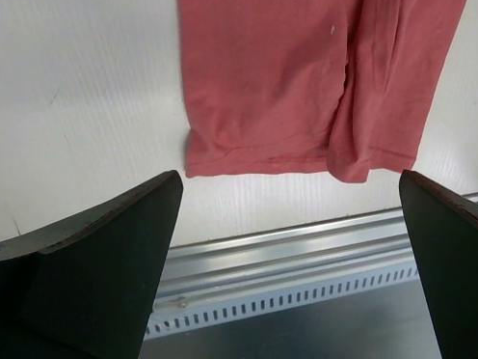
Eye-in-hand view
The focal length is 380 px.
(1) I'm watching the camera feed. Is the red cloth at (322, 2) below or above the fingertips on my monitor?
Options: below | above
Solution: above
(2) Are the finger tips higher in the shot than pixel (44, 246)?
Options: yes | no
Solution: yes
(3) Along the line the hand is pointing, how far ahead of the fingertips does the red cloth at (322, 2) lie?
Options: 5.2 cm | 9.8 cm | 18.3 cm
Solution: 18.3 cm
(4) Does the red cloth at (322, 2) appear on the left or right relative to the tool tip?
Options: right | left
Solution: right
